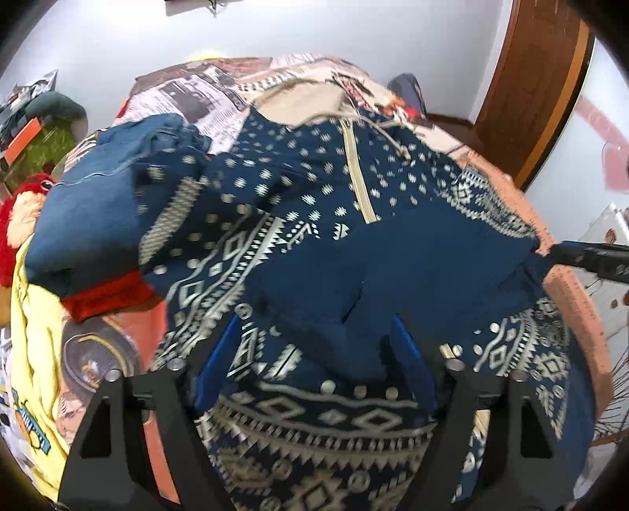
Give me the range from the camera to the printed bedcover near column 205, row 94.

40.9 cm from the camera.

Looking at this photo, what's the depth of the spot at pixel column 144, row 264?

The spot at pixel column 144, row 264 sits about 14.8 cm away.

Tell me the distance from the camera to the spot at pixel column 454, row 200.

Its depth is about 26.1 cm.

Depth reading at the spot at pixel column 447, row 406?

5.4 cm, roughly.

Taking the spot at pixel column 289, row 330 as the reference, how far behind it is the spot at pixel column 517, row 220 in depth?

It's 10.0 cm farther away.

How much distance lies between the spot at pixel column 454, row 200 and the printed bedcover near column 205, row 94, point to point?

My estimate is 52.8 cm.

From this vantage point, how far off is the spot at pixel column 274, row 73?

Roughly 48.2 cm.

Give me the depth of the spot at pixel column 156, row 316.

Maybe 21.1 cm.

